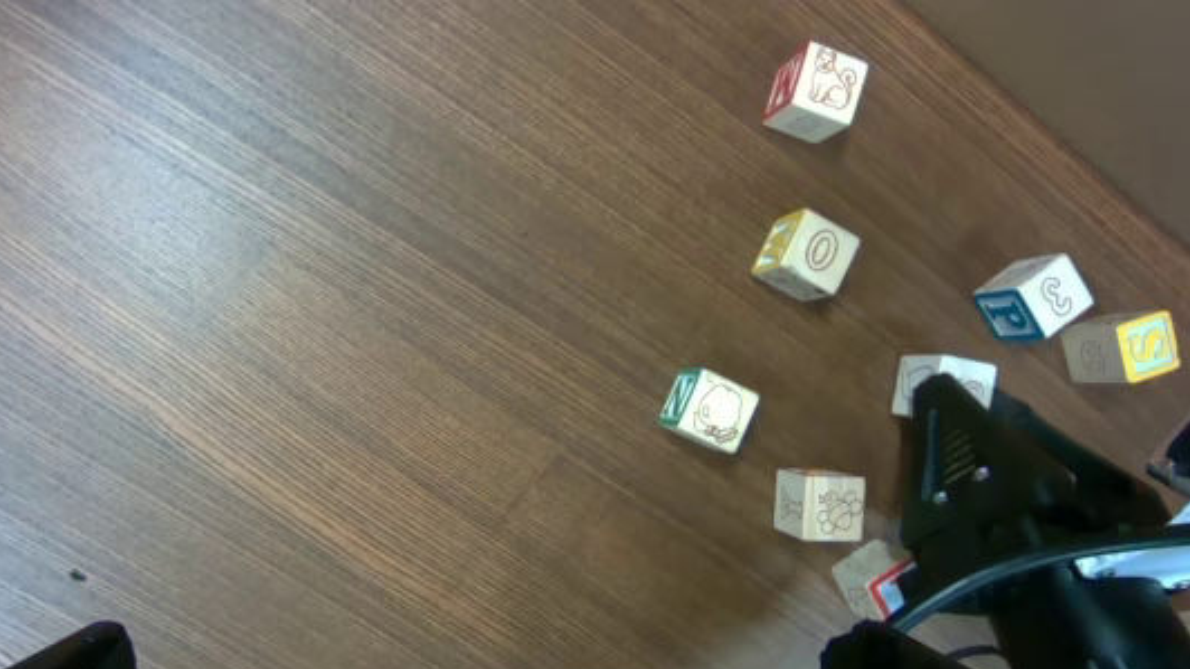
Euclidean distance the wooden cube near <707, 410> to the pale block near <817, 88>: 16 centimeters.
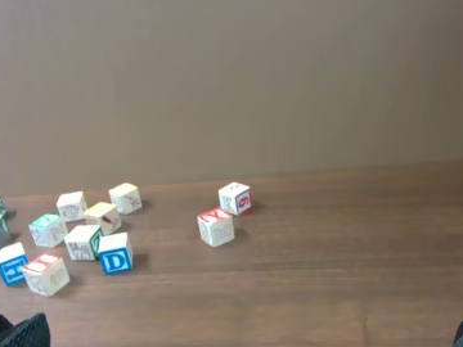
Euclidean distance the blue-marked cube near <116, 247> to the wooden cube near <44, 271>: 7 centimeters.
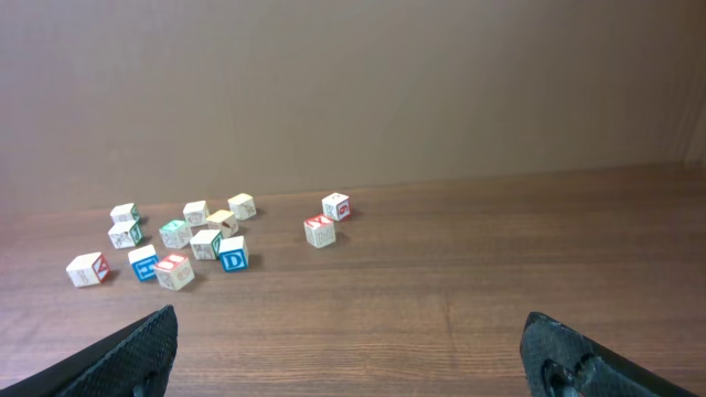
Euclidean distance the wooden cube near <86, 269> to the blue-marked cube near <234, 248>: 19 centimeters.
